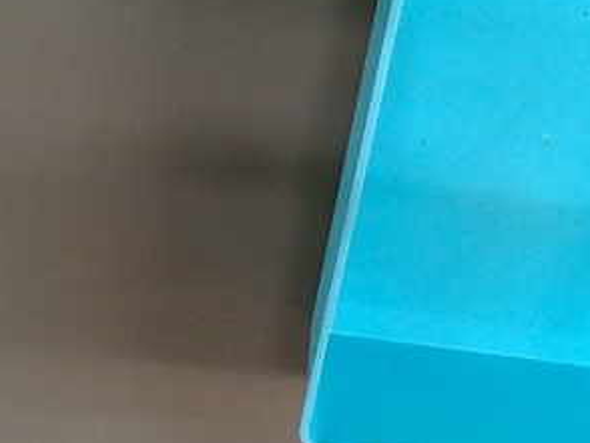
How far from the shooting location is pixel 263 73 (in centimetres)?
42.1

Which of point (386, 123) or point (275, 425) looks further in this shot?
point (275, 425)

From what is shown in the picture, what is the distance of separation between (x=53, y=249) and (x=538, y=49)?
30.1cm

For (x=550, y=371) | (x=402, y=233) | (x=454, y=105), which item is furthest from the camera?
(x=550, y=371)

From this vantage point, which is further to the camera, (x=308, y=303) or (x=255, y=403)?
(x=255, y=403)

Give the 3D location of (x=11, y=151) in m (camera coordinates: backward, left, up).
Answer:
(-0.439, 0.161, 0.040)

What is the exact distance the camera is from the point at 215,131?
43.5 centimetres

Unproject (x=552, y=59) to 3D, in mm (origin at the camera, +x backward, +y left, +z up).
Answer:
(-419, -139, 87)

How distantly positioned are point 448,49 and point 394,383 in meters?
0.20

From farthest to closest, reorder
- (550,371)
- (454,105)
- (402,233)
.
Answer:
(550,371), (402,233), (454,105)

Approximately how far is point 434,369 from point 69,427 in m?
0.25

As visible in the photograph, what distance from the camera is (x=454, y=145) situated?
442 mm

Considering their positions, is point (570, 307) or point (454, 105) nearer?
point (454, 105)

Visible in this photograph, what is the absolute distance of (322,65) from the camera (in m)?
0.42

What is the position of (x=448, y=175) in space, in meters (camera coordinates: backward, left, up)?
(-0.450, -0.089, 0.027)

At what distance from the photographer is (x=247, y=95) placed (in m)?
0.43

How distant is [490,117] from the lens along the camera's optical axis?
434 mm

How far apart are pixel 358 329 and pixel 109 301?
0.16 meters

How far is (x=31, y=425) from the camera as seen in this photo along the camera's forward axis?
530mm

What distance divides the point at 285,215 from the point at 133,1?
0.483 feet

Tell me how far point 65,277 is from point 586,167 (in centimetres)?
31.8

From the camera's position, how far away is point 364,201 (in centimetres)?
45.7

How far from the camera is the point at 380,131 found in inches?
17.23
